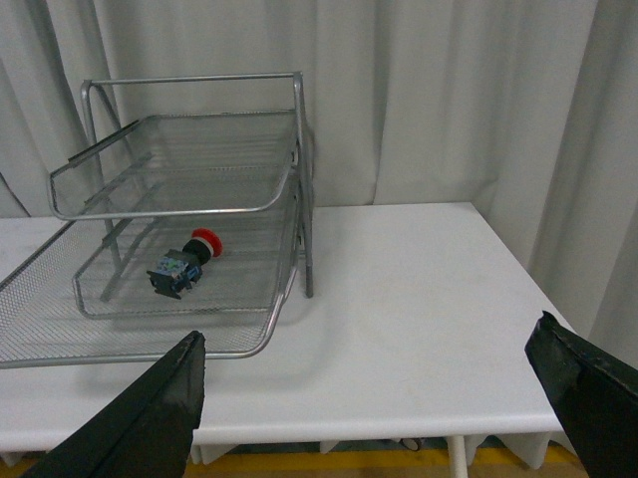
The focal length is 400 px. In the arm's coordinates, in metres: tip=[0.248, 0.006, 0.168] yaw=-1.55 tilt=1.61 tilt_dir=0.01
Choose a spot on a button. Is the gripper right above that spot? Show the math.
Button: pixel (185, 265)
Where the gripper would land: below the image
Gap right in the image ≈ -0.184 m
Gap up in the image ≈ 0.359 m
Image right, in the arm's axes = (cos(yaw), sin(yaw)) = (cos(-1.55), sin(-1.55)) = (0.021, -1.000)
Image up, in the arm's axes = (-sin(yaw), cos(yaw)) = (1.000, 0.021)
Move = gap right × image right + gap up × image up = -0.184 × (0.021, -1.000) + 0.359 × (1.000, 0.021) = (0.355, 0.192) m
Goal = tip + move = (0.248, 0.006) + (0.355, 0.192) = (0.603, 0.198) m
Length of the move = √(0.355² + 0.192²) = 0.404 m
Lined up (within 0.02 m)? 0.404 ≥ 0.02, so no
